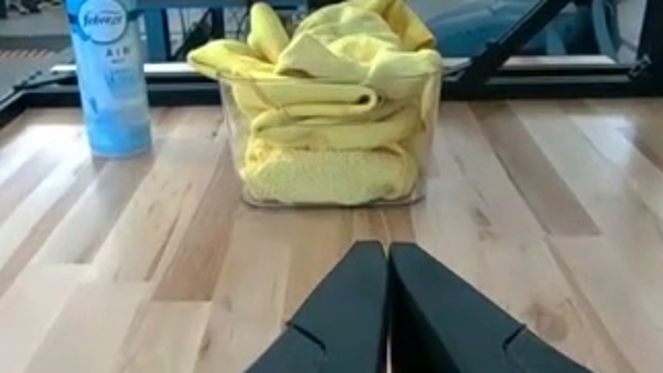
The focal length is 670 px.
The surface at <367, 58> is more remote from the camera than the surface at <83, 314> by 0.087 m.
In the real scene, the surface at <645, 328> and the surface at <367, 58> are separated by 0.257 m, point to point.
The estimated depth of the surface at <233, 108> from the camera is 0.512 m.
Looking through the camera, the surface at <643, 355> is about 0.359 m away.
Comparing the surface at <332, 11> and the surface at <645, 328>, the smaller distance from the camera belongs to the surface at <645, 328>.
